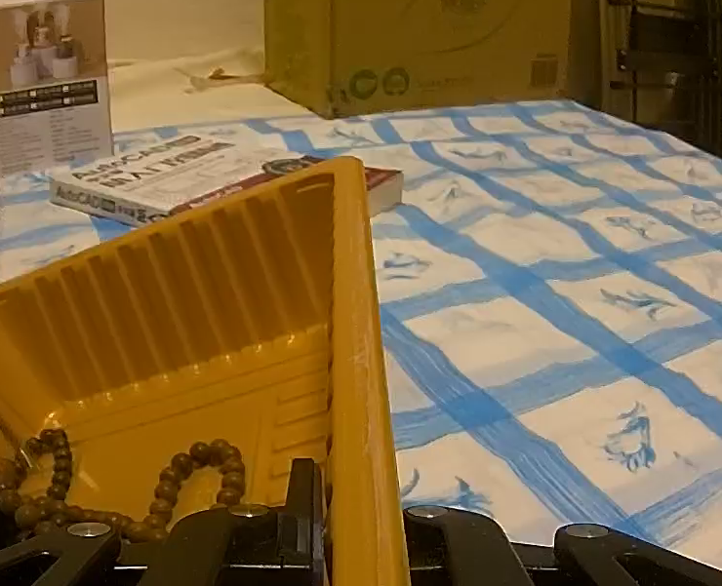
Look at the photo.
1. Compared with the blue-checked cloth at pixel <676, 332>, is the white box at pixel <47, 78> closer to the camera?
No
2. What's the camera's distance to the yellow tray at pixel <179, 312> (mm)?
Depth: 330 millimetres.
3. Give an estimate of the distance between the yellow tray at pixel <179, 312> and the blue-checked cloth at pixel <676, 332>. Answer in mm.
I get 307 millimetres.
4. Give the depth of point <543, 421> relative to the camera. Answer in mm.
I'd say 350 millimetres.
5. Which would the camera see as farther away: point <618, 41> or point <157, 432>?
My answer is point <618, 41>.
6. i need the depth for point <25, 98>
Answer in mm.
667 millimetres or so.
